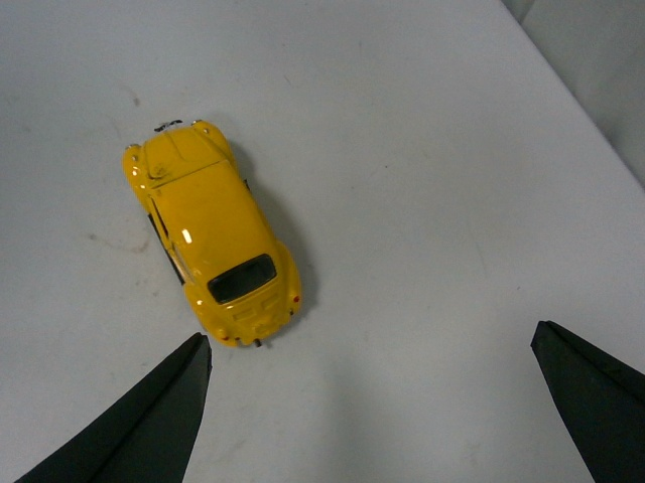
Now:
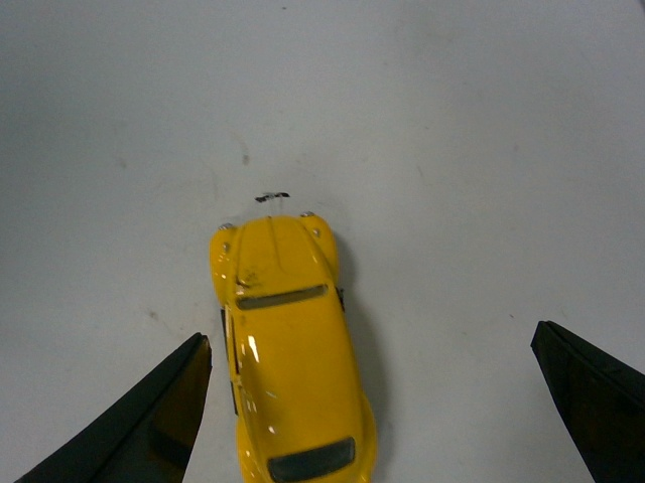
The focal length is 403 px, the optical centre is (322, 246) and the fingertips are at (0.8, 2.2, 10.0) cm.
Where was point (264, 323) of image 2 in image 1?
[176, 189]
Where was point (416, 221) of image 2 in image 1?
[293, 116]
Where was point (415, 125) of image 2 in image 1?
[273, 44]
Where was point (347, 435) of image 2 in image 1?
[263, 253]
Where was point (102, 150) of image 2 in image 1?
[5, 122]
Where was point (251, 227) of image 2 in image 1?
[152, 140]
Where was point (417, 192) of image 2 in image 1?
[288, 94]
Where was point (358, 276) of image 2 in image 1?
[256, 166]
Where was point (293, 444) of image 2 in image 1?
[223, 266]
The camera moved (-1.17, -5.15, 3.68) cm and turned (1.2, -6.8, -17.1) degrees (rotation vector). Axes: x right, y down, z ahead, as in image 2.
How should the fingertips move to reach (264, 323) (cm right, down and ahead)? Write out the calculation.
Match in image 1: (176, 189)
Lens distortion: small
Without the rotation = (176, 189) rotated by (-1.2, 6.8, 17.1) degrees = (249, 167)
Disparity in y = 167 - 323 = -156 px
Pixels from centre = 167 - 246 = -79 px
Depth = (focal length * move down - pixels from centre * move ahead) / disparity = (403 * (-5.15) - (-79) * 3.68) / (-156) = (-2075.45 - (-290.72)) / (-156) = -1784.73 / (-156) = 11.4 cm
Right of the camera = (x - centre x) * depth / focal length = (264 - 322) * 11.4 / 403 = -1.6 cm
Down from the camera = (y - centre y) * depth / focal length = (323 - 246) * 11.4 / 403 = 2.2 cm
Offset = (right, down, depth) - fingertips = (-1.6, 2.2, 11.4) - (0.8, 2.2, 10.0) = (-2.4, 0.0, 1.4) cm
If I closed now, would that point be between the fingertips? maybe
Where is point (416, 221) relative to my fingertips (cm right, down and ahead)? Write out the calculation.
Match in image 1: (293, 116)
Lens distortion: small
Without the rotation = (293, 116) rotated by (-1.2, 6.8, 17.1) degrees = (378, 129)
Disparity in y = 129 - 221 = -92 px
Pixels from centre = 129 - 246 = -117 px
Depth = (focal length * move down - pixels from centre * move ahead) / disparity = (403 * (-5.15) - (-117) * 3.68) / (-92) = (-2075.45 - (-430.56)) / (-92) = -1644.89 / (-92) = 17.9 cm
Right of the camera = (x - centre x) * depth / focal length = (416 - 322) * 17.9 / 403 = 4.2 cm
Down from the camera = (y - centre y) * depth / focal length = (221 - 246) * 17.9 / 403 = -1.1 cm
Offset = (right, down, depth) - fingertips = (4.2, -1.1, 17.9) - (0.8, 2.2, 10.0) = (3.4, -3.3, 7.9) cm
If I closed now, would that point be between the fingertips? no
